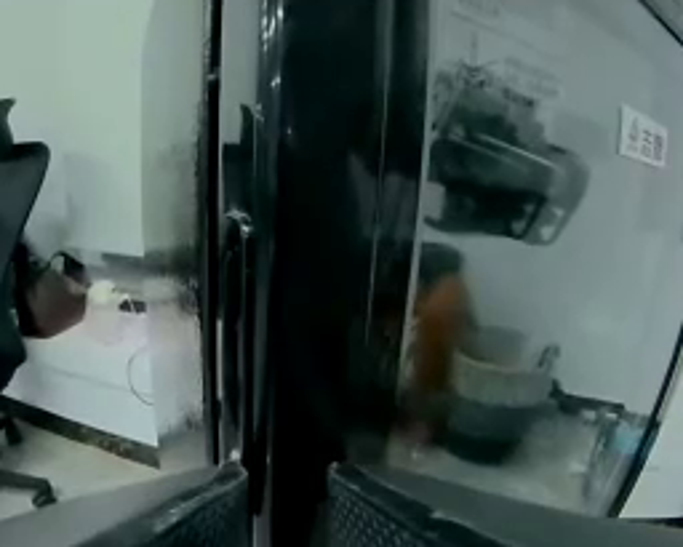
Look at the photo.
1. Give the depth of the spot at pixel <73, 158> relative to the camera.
42.3 inches.
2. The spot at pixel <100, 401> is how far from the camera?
41.1 inches.
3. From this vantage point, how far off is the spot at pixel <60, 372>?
40.8 inches.
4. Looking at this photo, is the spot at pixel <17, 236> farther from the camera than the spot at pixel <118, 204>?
No.
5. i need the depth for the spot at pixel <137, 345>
40.2 inches.
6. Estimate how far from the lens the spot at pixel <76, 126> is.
41.1 inches.
